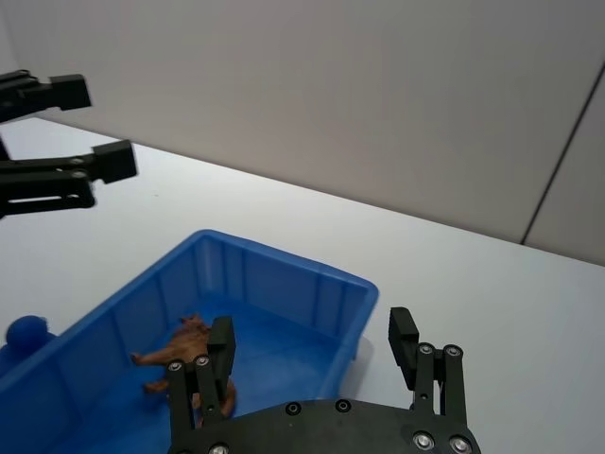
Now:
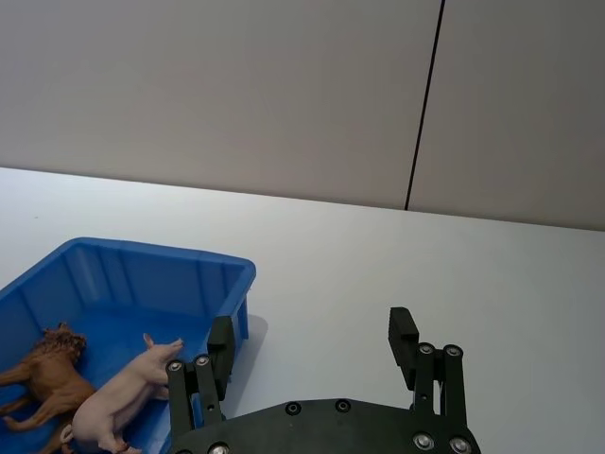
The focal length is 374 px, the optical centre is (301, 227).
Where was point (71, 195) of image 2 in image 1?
[186, 177]
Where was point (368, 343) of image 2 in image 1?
[481, 392]
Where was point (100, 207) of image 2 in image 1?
[212, 194]
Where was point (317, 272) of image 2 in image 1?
[425, 300]
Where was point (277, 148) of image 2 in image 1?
[393, 160]
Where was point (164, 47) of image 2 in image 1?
[298, 46]
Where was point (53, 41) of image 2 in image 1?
[195, 31]
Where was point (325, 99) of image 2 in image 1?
[457, 117]
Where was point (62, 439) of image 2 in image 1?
hidden
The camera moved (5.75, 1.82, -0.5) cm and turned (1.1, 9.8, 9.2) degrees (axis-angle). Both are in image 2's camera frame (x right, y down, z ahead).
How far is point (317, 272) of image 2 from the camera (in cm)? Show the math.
Same point in image 1: (425, 300)
Lens distortion: small
Without the rotation = (425, 300) rotated by (-1.1, -9.8, -9.2) degrees = (368, 289)
Disparity in x = 368 - 317 = 51 px
Pixels from centre = 368 - 301 = 67 px
Depth = (focal length × move right - pixels from centre × move ahead) / disparity = (374 × 5.75 - 67 × (-0.5)) / 51 = (2150.5 - (-33.5)) / 51 = 2184 / 51 = 42.8 cm
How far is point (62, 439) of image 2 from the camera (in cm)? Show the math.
Same point in image 1: hidden, so can't triangulate
Depth by eye ≈ 24.0 cm
